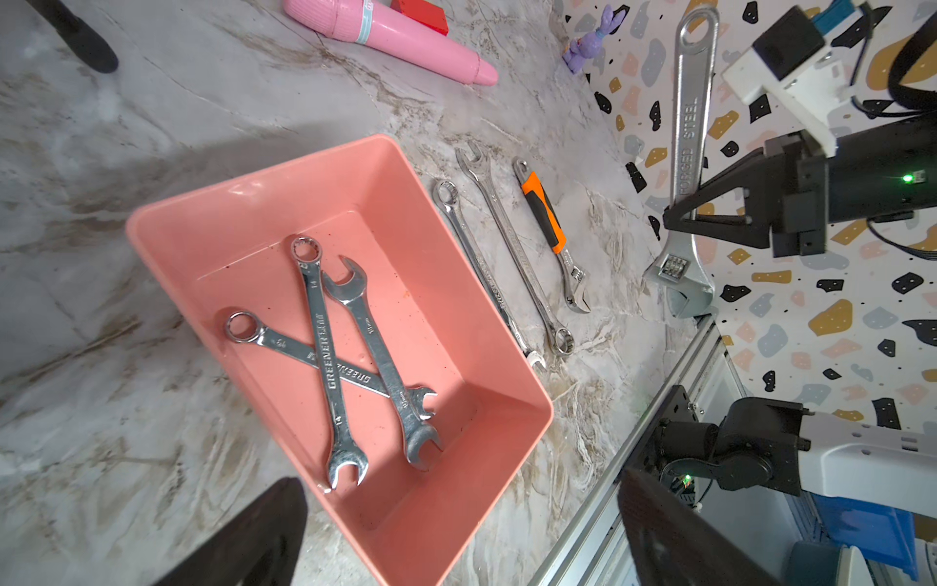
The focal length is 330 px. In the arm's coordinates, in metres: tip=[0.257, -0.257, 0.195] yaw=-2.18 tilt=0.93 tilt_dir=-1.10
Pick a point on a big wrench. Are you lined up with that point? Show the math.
Big wrench: at (689, 102)
Going straight down, the gripper lands at: (333, 447)
Gap right in the picture ≈ 0.186 m
Gap up in the picture ≈ 0.226 m
Picture right, in the arm's axes = (cos(yaw), sin(yaw)) = (cos(-2.18), sin(-2.18)) = (-0.572, -0.820)
Picture up, in the arm's axes = (-sin(yaw), cos(yaw)) = (0.820, -0.572)
Move = gap right × picture right + gap up × picture up = 0.186 × (-0.572, -0.820) + 0.226 × (0.820, -0.572) = (0.079, -0.282) m
New position = tip + move = (0.257, -0.257) + (0.079, -0.282) = (0.336, -0.539) m
Length of the move = √(0.079² + (-0.282)²) = 0.293 m
Lined up (within 0.02 m)? 0.293 ≥ 0.02, so no
